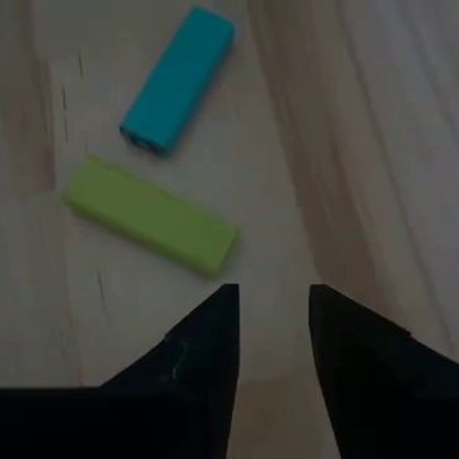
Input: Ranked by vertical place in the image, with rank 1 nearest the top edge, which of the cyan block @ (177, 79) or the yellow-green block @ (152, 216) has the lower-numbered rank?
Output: the cyan block
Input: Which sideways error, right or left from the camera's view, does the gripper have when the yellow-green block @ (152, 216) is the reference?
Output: right
